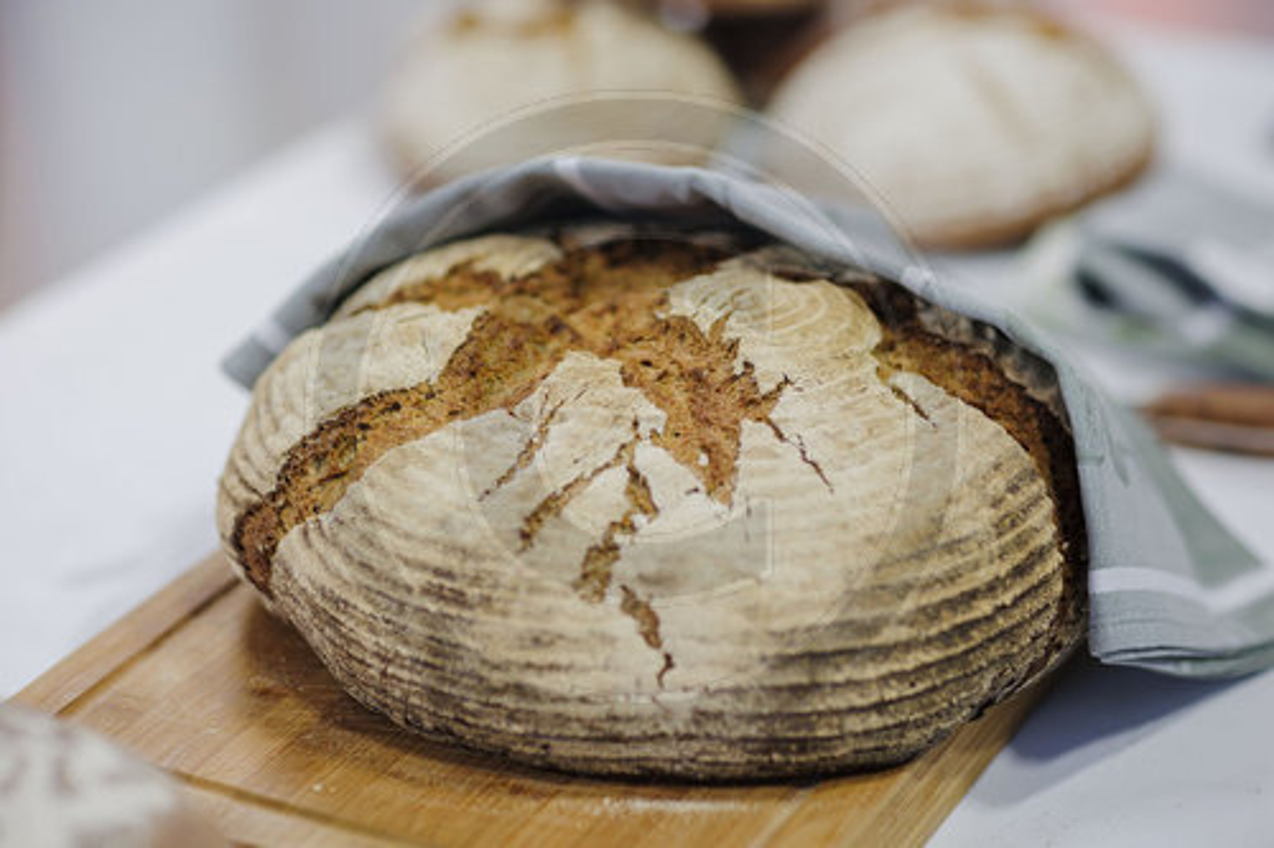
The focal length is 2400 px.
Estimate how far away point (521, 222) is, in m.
0.78
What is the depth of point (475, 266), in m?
0.75
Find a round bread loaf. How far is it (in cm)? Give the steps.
Pixel: (663, 508)
Edges: (228, 469), (1076, 546)
Span in pixels = √((1076 − 228)² + (546 − 469)²) = 851 px
Physical span ≈ 24.0 cm
Depth = focal length × physical span ÷ span in pixels = 2400 × 24.0 ÷ 851 = 67.7 cm
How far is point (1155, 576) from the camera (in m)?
0.72
